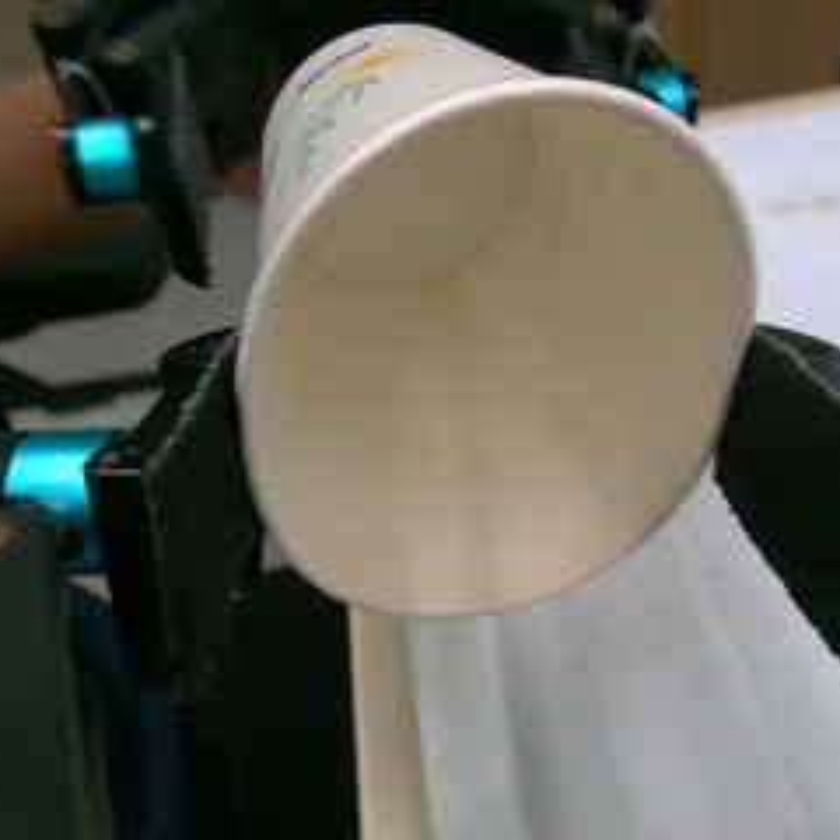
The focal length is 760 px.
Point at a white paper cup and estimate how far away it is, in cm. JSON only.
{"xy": [498, 323], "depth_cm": 14.0}
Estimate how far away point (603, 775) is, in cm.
17.6
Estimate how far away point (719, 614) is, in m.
0.207
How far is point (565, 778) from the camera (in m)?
0.177
